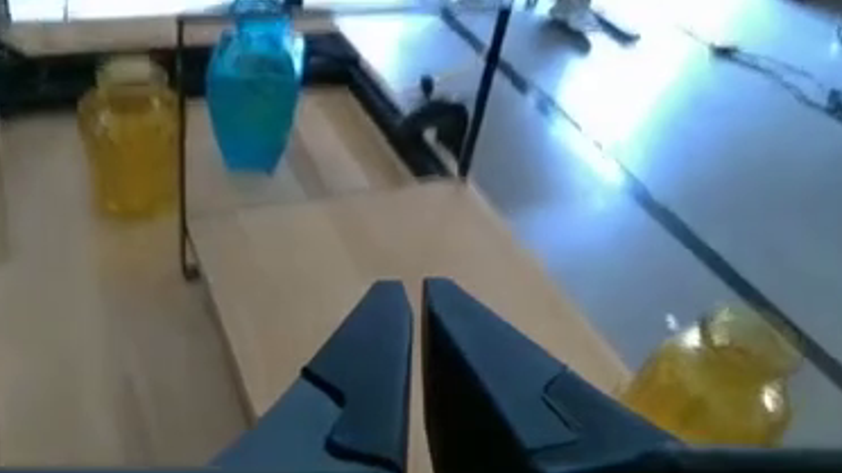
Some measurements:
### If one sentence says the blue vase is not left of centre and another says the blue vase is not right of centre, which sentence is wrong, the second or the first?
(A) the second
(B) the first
B

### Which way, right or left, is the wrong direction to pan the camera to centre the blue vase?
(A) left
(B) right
B

